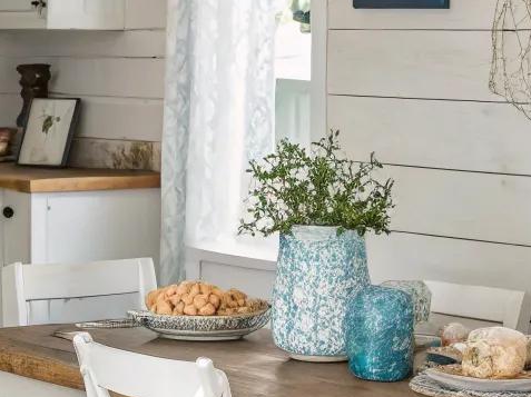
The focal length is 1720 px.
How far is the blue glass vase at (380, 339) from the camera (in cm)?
291.2
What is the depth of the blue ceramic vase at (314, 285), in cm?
303.5
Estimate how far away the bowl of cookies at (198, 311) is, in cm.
323.8
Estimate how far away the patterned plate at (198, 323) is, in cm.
321.9
